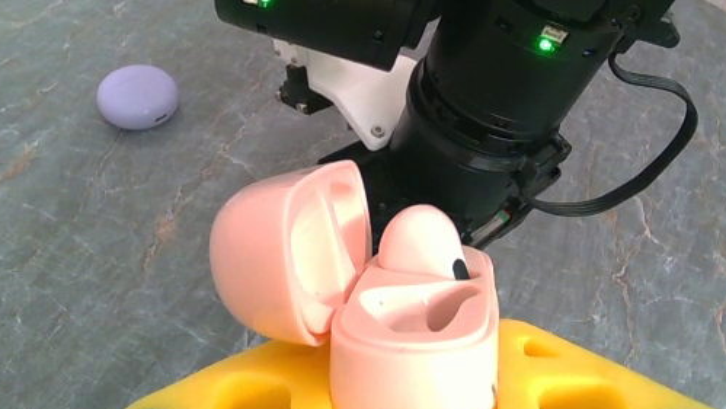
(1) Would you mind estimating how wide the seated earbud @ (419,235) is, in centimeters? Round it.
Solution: 1
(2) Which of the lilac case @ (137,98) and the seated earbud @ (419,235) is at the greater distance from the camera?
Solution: lilac case
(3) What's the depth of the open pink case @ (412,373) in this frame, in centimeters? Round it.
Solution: 6
